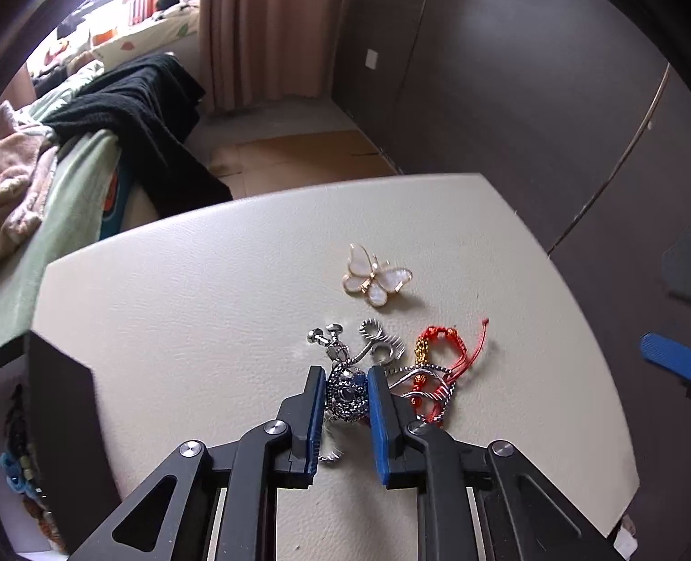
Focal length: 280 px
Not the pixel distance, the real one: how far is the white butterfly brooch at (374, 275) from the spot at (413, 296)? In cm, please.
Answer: 2.7
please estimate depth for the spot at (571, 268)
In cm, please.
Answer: 43.8
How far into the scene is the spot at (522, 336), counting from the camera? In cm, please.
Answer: 15.5
